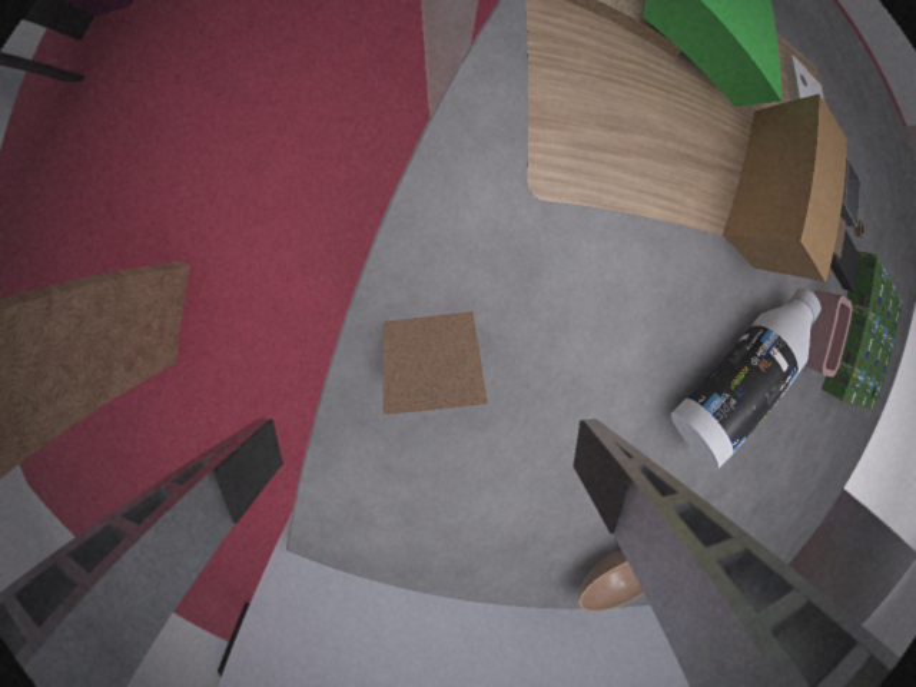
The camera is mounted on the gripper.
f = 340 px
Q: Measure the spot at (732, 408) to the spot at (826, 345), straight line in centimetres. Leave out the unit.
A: 18
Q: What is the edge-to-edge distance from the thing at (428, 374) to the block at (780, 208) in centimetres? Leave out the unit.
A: 20
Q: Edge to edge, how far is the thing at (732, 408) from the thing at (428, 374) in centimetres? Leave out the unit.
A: 14
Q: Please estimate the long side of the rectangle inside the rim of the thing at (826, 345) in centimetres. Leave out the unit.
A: 7
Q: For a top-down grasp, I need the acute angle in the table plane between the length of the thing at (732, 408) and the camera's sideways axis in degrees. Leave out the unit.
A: 42
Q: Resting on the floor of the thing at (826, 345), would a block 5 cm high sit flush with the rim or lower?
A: No.
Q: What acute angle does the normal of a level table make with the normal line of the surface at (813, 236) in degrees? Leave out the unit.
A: 0
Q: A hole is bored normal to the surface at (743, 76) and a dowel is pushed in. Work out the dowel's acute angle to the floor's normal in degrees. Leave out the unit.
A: 90
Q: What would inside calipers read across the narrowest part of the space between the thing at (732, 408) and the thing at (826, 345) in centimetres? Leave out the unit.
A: 5
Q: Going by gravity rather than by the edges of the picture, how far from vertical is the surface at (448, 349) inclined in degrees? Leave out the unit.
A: 42
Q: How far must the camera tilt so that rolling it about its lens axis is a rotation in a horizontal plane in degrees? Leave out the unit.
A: 16
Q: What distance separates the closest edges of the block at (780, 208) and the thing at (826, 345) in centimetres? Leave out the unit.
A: 12
